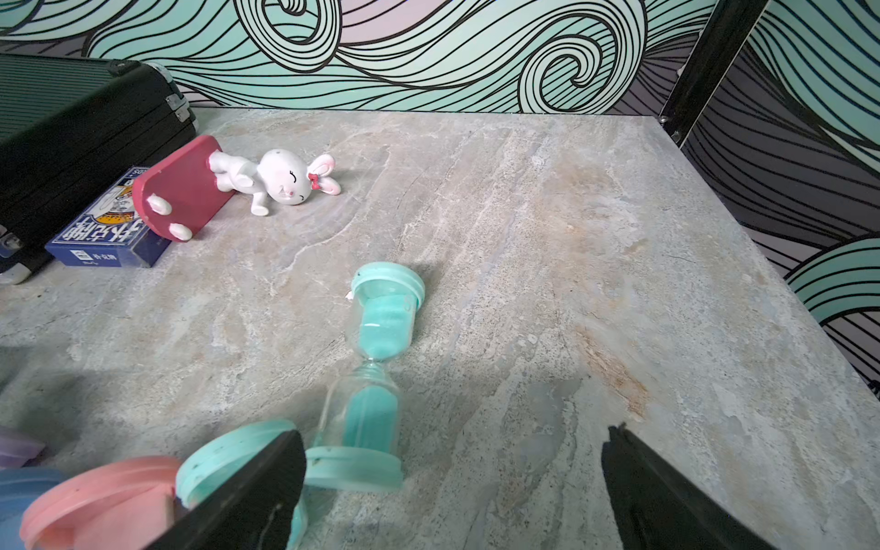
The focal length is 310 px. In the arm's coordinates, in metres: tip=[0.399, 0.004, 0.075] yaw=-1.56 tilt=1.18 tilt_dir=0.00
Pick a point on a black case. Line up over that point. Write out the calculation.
Black case: at (93, 117)
Where the gripper would land: (442, 488)
Error right in the image ≈ -0.283 m
Error up in the image ≈ 0.218 m
Image right, in the arm's axes = (cos(yaw), sin(yaw)) = (cos(-1.56), sin(-1.56)) = (0.011, -1.000)
Image up, in the arm's axes = (-sin(yaw), cos(yaw)) = (1.000, 0.011)
Move = error right · image right + error up · image up = -0.283 · (0.011, -1.000) + 0.218 · (1.000, 0.011) = (0.215, 0.285) m
Target = tip + move = (0.399, 0.004) + (0.215, 0.285) = (0.614, 0.289) m
Length of the move = √(0.215² + 0.285²) = 0.357 m
Lined up before the move (within 0.02 m)? 0.357 ≥ 0.02, so no
